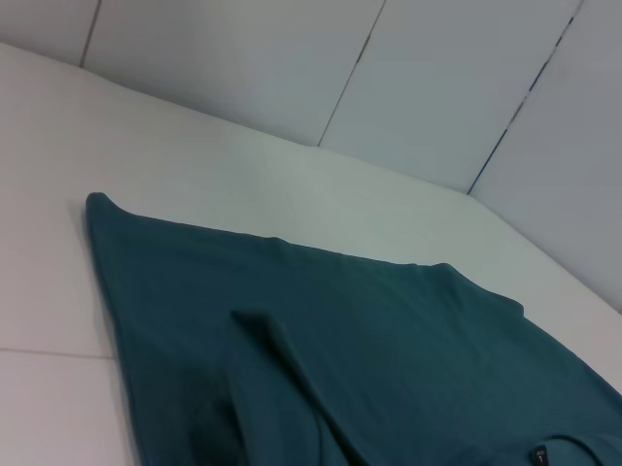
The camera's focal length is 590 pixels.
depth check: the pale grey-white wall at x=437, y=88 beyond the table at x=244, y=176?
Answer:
Yes.
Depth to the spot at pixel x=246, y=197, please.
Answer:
I'd estimate 67.7 cm.
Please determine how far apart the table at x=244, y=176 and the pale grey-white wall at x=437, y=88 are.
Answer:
49.1 cm
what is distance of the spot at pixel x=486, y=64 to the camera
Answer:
Somewhere near 107.6 cm.
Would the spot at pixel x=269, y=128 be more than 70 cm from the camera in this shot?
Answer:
Yes.
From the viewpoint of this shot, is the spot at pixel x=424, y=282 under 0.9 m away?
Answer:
Yes.
